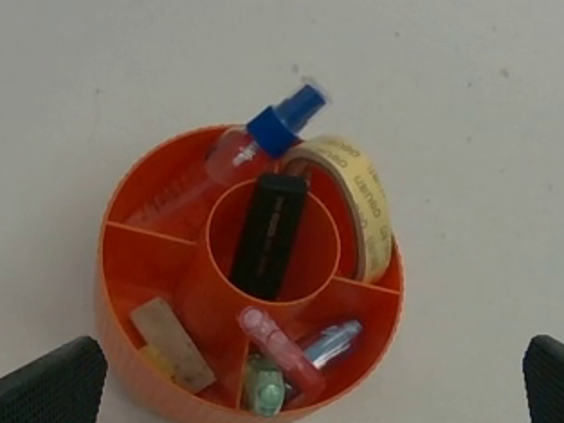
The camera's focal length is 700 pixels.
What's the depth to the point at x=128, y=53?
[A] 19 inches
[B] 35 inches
A
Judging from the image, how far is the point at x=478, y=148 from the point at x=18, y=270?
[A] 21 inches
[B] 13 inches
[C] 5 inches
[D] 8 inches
B
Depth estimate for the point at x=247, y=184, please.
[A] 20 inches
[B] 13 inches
B
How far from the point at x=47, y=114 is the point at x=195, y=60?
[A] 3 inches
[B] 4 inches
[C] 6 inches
B
